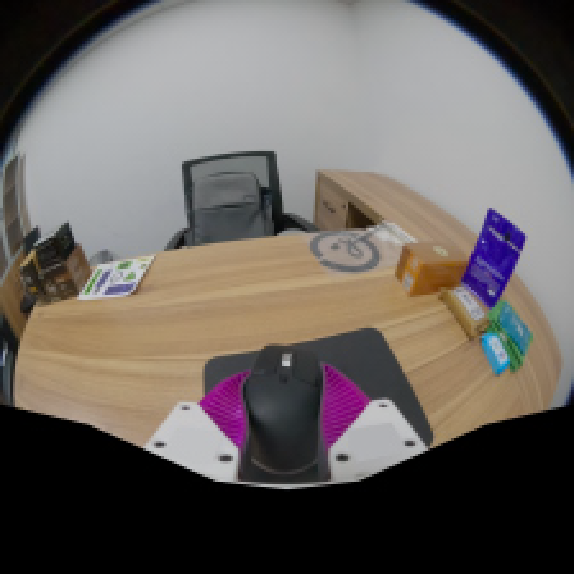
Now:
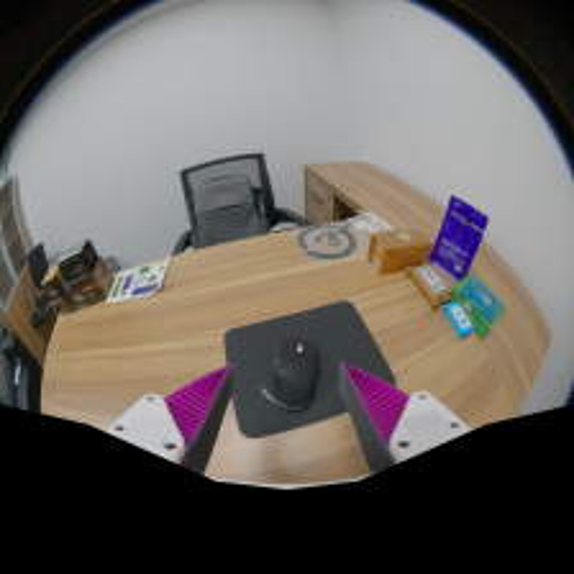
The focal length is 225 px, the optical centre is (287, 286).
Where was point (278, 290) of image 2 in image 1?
[283, 307]
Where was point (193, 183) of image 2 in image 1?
[195, 176]
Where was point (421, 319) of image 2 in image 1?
[459, 352]
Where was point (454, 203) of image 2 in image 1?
[492, 217]
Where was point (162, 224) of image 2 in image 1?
[161, 221]
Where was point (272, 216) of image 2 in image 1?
[279, 220]
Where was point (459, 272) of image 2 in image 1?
[493, 297]
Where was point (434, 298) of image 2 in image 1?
[473, 327]
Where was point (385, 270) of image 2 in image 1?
[418, 290]
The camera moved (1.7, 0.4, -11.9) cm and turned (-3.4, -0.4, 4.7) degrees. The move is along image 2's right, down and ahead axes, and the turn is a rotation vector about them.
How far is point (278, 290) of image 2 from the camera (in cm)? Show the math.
Match in image 1: (283, 307)
Lens distortion: small
Without the rotation = (283, 307) rotated by (3.4, 0.4, -4.7) degrees = (286, 294)
Parallax in x = 286 - 278 = 8 px, too small to triangulate
Estimated depth ≈ 47.6 cm
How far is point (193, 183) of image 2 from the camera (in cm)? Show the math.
Match in image 1: (195, 176)
Lens distortion: too large to triangulate
Estimated depth ≈ 91.9 cm
